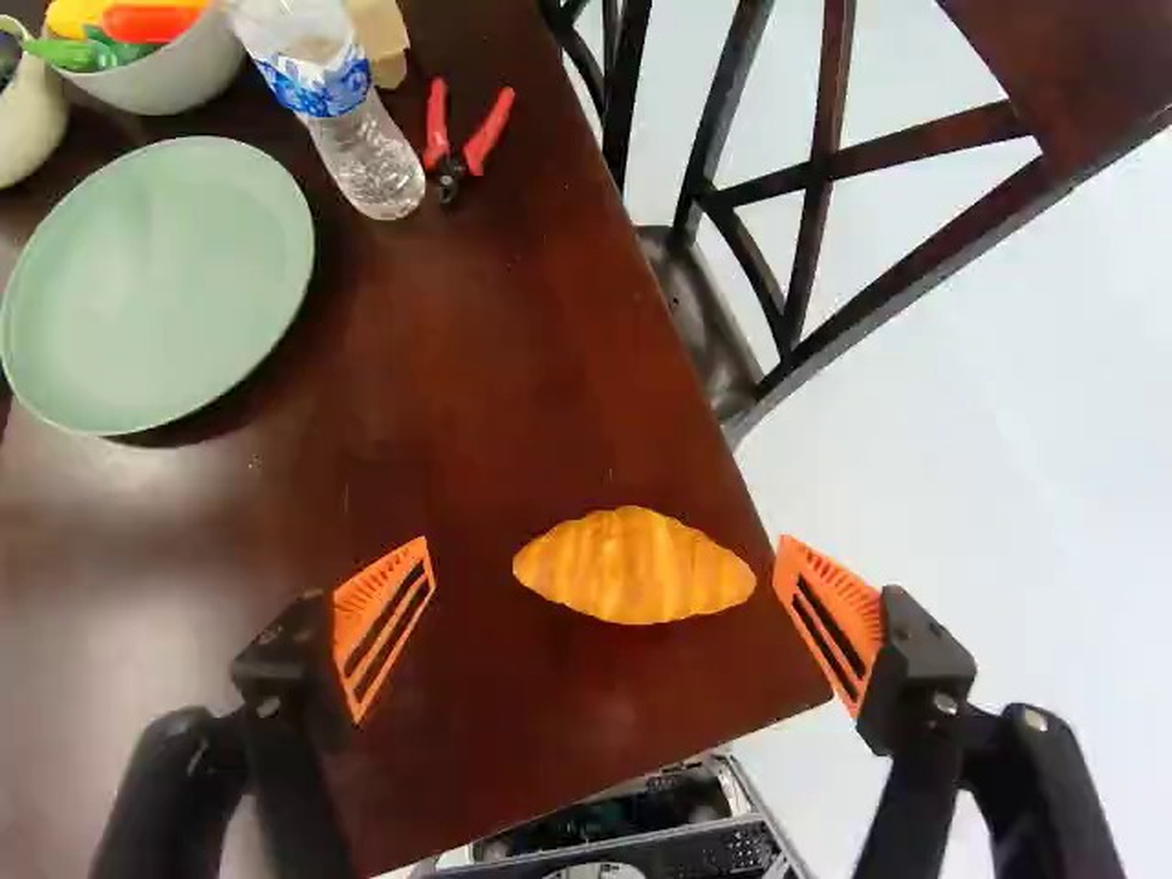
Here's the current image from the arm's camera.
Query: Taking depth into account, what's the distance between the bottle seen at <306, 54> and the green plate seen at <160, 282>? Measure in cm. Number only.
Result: 22.5
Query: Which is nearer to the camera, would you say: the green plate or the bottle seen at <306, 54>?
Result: bottle
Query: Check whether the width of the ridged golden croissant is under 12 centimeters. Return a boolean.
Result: True
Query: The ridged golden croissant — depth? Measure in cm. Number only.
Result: 24.1
